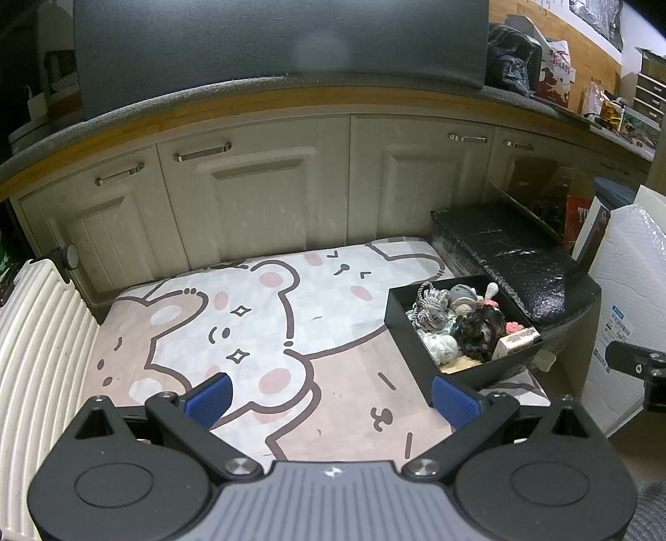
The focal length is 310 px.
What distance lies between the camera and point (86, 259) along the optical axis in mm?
514

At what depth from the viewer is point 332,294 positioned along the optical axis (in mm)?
567

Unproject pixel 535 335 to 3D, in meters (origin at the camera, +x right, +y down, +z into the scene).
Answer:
(0.302, 0.046, 0.390)

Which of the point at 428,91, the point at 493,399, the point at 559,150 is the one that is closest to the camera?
the point at 493,399

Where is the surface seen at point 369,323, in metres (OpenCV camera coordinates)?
(0.062, 0.032, 0.514)

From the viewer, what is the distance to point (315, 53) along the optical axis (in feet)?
1.193

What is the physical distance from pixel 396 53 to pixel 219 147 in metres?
0.343

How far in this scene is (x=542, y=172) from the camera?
0.653m

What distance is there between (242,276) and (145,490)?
1.901 ft

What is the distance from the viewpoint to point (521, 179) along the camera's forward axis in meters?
0.660

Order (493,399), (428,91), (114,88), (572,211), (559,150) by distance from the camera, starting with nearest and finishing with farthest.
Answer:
(493,399) < (114,88) < (428,91) < (572,211) < (559,150)

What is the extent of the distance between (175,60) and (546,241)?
0.785 m

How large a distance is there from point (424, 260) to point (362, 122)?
31.6 cm

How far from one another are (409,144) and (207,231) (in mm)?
445

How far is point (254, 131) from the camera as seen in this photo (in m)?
0.467

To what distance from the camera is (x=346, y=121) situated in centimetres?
49.5

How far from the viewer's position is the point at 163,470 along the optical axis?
5.3cm

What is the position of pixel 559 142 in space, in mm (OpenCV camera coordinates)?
(629, -448, 599)

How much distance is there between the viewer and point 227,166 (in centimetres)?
49.9

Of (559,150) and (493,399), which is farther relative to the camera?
(559,150)

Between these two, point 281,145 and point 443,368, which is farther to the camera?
point 281,145

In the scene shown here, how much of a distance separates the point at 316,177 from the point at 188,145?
9.85 inches

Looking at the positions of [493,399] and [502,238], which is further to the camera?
[502,238]
